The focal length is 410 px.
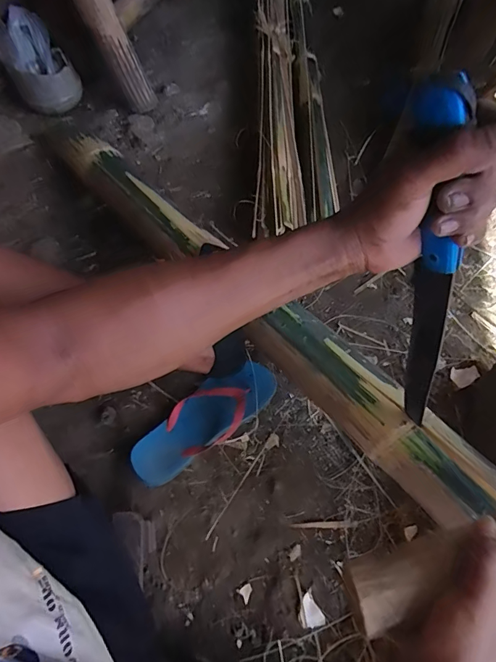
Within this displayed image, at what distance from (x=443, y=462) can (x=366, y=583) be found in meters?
0.19

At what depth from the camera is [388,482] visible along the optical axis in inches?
25.23

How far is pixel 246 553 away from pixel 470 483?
356 millimetres

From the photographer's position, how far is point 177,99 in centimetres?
110.7

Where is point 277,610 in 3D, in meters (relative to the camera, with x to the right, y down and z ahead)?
(0.043, 0.401, 0.584)

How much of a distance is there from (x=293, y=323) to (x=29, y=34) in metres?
1.11

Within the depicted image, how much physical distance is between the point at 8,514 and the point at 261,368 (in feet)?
1.52

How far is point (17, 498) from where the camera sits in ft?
1.16

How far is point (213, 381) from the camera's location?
2.384 feet

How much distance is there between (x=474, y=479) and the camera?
17.16 inches

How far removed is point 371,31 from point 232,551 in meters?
1.63

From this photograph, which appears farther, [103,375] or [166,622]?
[166,622]

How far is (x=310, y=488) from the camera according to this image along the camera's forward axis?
0.66 metres

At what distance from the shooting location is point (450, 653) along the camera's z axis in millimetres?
272

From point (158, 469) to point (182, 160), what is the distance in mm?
728

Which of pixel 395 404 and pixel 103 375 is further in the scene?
pixel 395 404

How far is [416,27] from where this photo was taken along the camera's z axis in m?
1.37

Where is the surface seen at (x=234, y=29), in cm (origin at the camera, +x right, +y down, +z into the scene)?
(-4.0, -87.2, 117.9)

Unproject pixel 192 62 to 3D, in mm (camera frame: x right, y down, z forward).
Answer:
(-165, -795, 1203)

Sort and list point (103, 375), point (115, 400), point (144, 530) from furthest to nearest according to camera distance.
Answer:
point (115, 400) → point (144, 530) → point (103, 375)

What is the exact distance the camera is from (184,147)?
3.333ft

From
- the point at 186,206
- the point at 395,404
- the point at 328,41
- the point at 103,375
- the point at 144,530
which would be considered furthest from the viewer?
the point at 328,41

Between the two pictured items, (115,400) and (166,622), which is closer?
(166,622)
